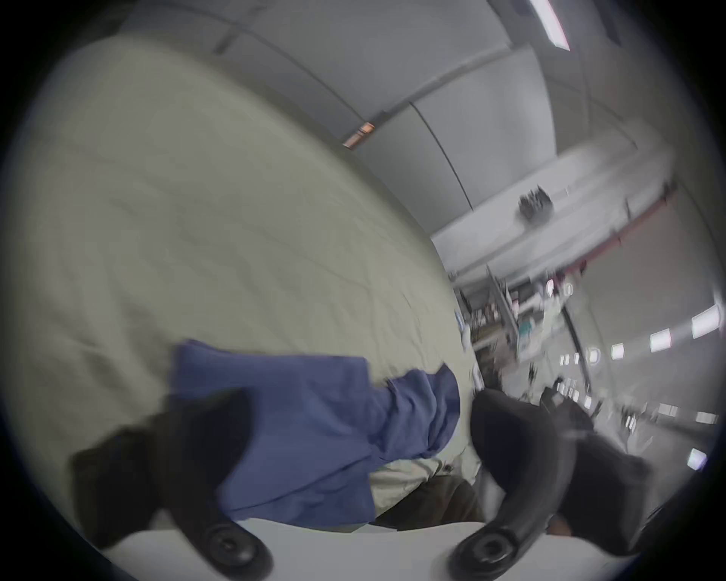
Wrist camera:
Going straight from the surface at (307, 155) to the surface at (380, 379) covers 51.2 cm.
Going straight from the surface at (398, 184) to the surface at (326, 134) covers 89.2 cm.
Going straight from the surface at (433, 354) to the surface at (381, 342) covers 24.4 cm.
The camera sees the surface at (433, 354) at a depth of 53.0 cm.
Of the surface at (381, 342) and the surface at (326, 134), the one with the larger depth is the surface at (326, 134).
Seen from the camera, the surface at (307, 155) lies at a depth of 44.5 cm.
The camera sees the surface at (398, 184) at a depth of 146.4 cm.
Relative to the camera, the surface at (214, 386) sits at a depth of 9.8 cm.
